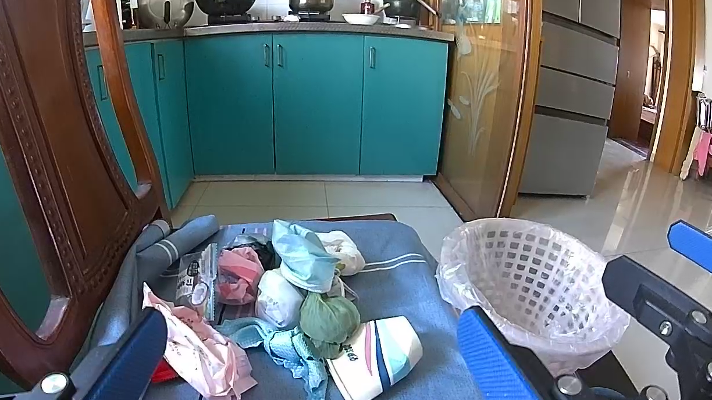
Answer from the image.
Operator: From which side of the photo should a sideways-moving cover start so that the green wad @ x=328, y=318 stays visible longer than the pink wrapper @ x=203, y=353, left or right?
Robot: left
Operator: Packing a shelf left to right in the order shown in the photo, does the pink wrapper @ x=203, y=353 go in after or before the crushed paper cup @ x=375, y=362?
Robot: before
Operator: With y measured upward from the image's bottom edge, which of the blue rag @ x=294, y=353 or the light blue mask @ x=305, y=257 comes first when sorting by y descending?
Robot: the light blue mask
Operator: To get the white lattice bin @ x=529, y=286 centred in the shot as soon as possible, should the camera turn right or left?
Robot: right
